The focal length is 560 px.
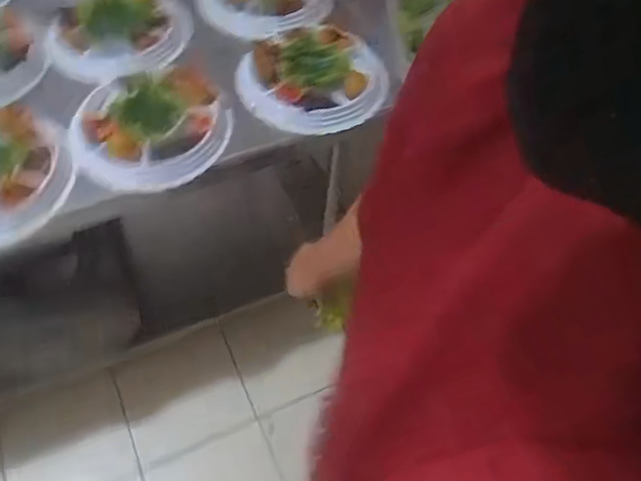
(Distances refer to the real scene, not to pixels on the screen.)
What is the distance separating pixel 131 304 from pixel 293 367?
483mm

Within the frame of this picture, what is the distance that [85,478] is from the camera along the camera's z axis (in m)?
1.315

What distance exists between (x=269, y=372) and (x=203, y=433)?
0.216 m

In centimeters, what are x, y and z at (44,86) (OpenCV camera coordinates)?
(-42.6, -23.7, 82.3)

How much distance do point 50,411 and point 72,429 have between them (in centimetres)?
7.0

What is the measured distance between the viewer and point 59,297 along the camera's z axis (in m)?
1.048

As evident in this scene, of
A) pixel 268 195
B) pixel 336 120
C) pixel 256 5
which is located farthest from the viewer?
pixel 268 195

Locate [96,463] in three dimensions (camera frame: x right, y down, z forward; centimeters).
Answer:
(-54.2, 53.9, 134.0)

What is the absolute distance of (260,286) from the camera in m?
1.284

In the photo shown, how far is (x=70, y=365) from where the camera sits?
1.189 metres

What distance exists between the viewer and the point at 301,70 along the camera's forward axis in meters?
0.848

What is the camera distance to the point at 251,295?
1.288 m

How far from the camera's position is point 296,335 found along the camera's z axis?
1.453 m

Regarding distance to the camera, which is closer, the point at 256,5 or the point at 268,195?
the point at 256,5

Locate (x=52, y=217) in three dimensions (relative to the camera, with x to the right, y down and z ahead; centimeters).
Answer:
(-35.3, -3.0, 71.3)

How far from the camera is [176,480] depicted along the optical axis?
130.6 centimetres

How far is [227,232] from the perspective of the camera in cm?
112.8

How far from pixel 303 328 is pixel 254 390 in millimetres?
197

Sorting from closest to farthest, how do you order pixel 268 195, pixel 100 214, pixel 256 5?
pixel 100 214 → pixel 256 5 → pixel 268 195

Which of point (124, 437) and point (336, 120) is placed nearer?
point (336, 120)

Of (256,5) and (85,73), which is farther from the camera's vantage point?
(256,5)

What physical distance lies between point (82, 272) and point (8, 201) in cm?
36.6

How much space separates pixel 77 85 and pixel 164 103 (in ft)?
0.511
